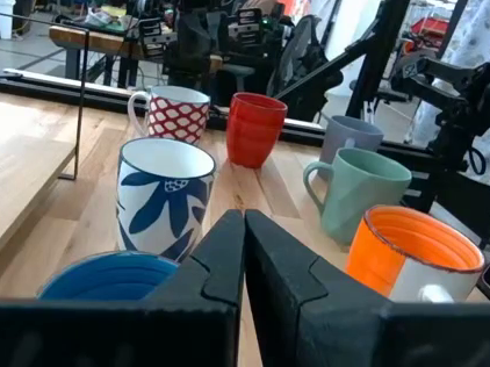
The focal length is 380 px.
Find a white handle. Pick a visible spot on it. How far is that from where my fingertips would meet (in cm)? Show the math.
Where the fingertips would meet: at (247, 227), depth ≈ 11.0 cm
White handle: at (433, 293), depth ≈ 25.3 cm
Ahead = object depth − fingertip depth = 25.3 − 11.0 = 14.3 cm
Right of the fingertips ≈ 14.0 cm
Down from the fingertips ≈ 7.0 cm
Distance = √(ahead² + right² + down²) = √(14.3² + 14.0² + 7.0²) = 21.2 cm
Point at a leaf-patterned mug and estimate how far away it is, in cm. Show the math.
Location: (180, 188)
Opposite edges: (117, 188), (206, 206)
Size in pixels = √((206 − 117)² + (206 − 188)²) = 91 px
Physical size ≈ 7.5 cm
Depth = focal length × physical size / size in pixels = 380 × 7.5 / 91 = 31.3 cm
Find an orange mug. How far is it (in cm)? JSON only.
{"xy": [415, 260], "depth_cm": 25.7}
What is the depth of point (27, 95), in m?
0.721
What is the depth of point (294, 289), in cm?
6.3
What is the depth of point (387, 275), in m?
0.272
